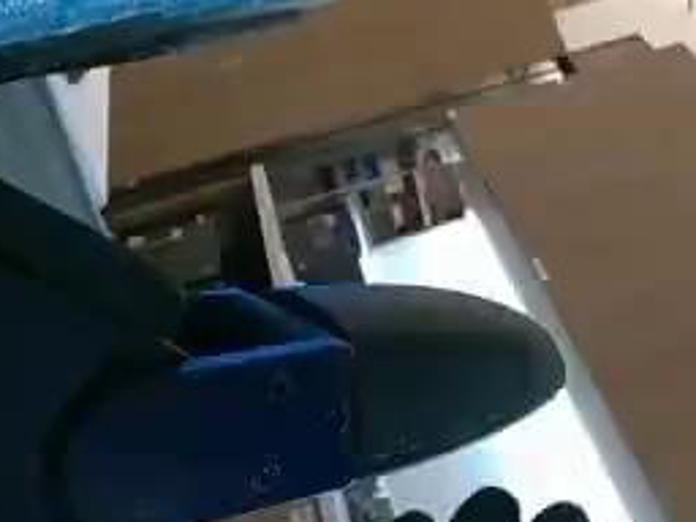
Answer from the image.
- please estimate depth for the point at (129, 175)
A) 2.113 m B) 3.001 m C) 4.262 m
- C) 4.262 m
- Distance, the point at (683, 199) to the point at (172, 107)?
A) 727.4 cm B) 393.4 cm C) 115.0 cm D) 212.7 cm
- D) 212.7 cm
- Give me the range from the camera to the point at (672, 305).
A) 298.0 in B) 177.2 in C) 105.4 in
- C) 105.4 in
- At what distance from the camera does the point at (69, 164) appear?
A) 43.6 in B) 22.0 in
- A) 43.6 in
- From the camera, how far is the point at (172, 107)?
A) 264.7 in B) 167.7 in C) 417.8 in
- B) 167.7 in
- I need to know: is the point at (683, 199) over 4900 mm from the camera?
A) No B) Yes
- A) No
